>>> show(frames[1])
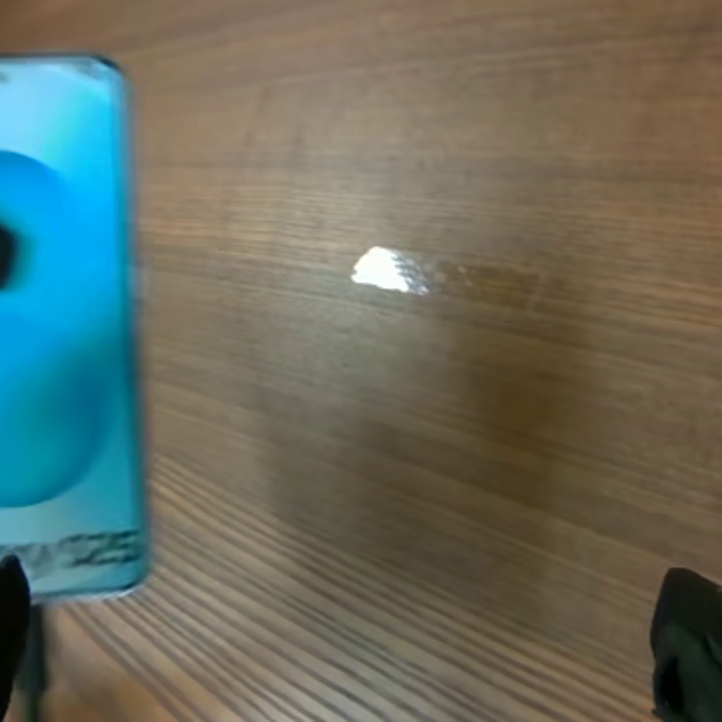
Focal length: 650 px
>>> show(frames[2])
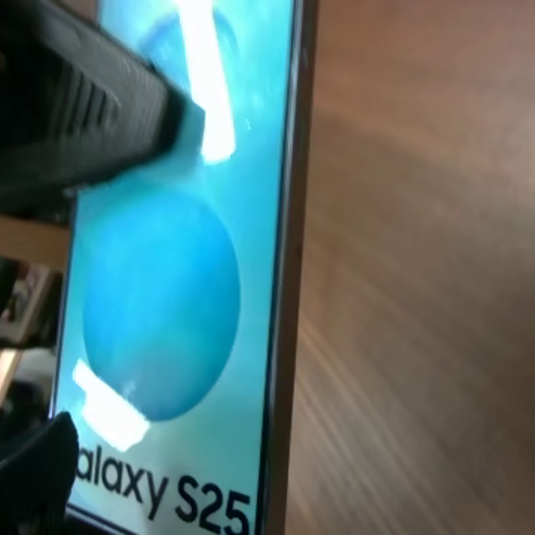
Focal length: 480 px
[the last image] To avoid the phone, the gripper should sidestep right.
